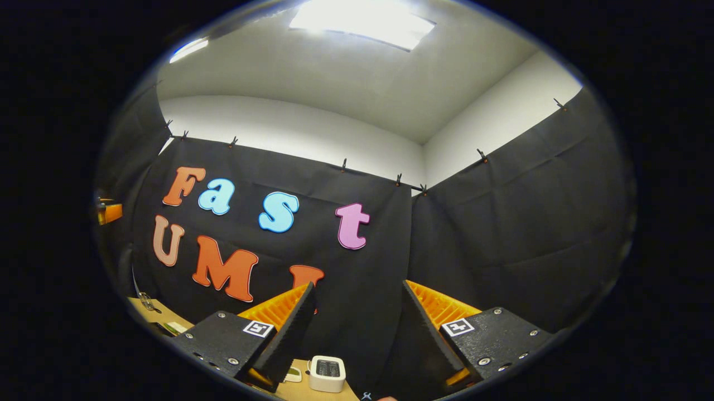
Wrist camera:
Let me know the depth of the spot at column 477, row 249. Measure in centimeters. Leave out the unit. 59.3
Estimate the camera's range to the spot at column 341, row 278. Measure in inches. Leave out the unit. 29.5
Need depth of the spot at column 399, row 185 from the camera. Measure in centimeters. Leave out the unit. 106.6
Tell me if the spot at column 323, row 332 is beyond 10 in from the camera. Yes
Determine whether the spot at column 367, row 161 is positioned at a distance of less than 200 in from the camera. Yes
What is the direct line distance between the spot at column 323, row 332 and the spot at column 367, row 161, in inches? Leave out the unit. 69.5
